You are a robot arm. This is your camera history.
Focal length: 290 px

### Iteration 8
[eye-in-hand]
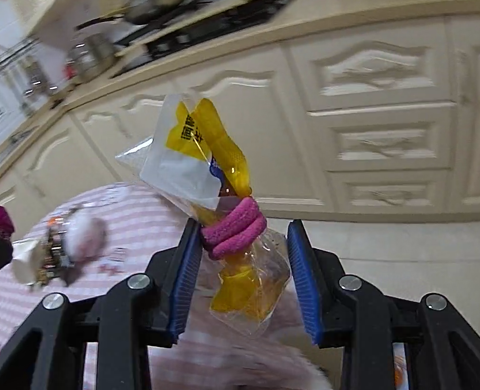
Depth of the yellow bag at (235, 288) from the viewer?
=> Approx. 4.5 inches.

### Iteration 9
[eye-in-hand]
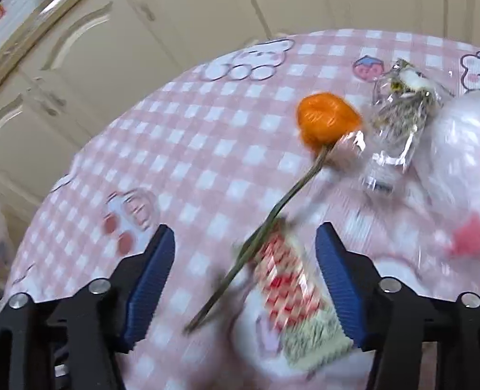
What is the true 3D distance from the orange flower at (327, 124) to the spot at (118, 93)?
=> Approx. 39.7 inches.

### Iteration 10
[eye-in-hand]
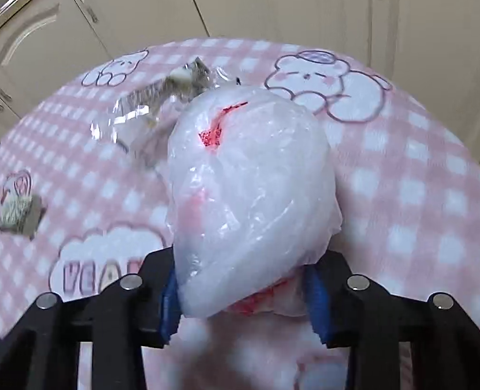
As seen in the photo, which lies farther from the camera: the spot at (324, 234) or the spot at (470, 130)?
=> The spot at (470, 130).
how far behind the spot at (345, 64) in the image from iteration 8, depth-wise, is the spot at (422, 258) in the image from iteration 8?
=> Approx. 9.6 inches.
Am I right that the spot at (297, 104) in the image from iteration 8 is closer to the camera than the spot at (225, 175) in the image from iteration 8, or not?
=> No.
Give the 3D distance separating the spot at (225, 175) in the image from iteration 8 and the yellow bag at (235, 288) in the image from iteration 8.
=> Approx. 1.8 inches.
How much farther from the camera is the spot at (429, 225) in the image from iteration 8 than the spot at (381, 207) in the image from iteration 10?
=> 31.4 inches.
